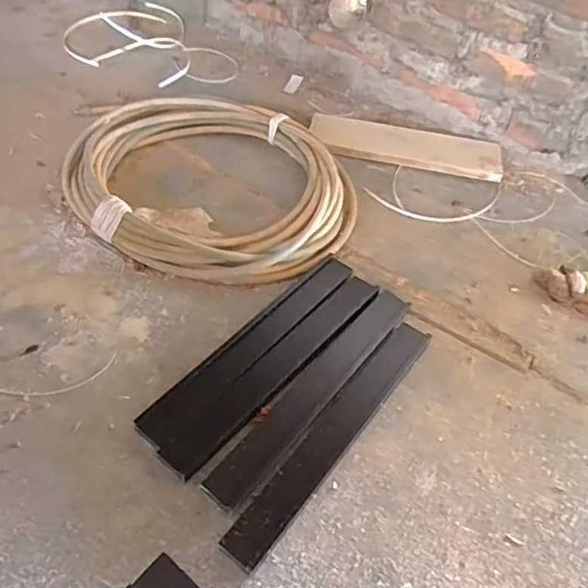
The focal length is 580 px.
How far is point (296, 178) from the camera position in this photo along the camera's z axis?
98.9cm

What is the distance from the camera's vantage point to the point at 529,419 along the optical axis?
0.748 meters

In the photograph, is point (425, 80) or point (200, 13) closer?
point (425, 80)

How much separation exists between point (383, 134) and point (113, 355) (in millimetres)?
645

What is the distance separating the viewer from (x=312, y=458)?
25.98 inches

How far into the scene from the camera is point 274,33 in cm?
124.6

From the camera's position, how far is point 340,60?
46.90 inches

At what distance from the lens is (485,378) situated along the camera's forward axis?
0.782 meters

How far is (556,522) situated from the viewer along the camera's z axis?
664mm

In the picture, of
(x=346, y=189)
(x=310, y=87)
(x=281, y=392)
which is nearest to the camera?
(x=281, y=392)

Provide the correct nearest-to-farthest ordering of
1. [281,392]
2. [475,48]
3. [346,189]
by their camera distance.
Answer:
[281,392] → [346,189] → [475,48]

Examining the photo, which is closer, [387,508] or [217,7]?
[387,508]

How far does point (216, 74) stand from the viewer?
1166mm

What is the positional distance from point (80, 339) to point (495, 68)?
0.849m

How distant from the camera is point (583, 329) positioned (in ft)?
2.786

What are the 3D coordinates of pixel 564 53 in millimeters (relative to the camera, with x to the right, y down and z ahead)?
(447, -400, 992)

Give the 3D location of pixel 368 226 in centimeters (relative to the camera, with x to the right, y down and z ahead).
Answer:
(12.0, -10.9, 95.1)

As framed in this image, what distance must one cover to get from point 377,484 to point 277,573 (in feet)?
0.496

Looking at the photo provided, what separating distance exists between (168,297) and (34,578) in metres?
0.378

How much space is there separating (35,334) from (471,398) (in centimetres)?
56.2

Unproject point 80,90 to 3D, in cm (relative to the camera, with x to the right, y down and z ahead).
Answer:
(-39.7, -37.8, 106.0)

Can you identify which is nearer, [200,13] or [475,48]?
[475,48]

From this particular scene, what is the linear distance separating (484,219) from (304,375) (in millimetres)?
459
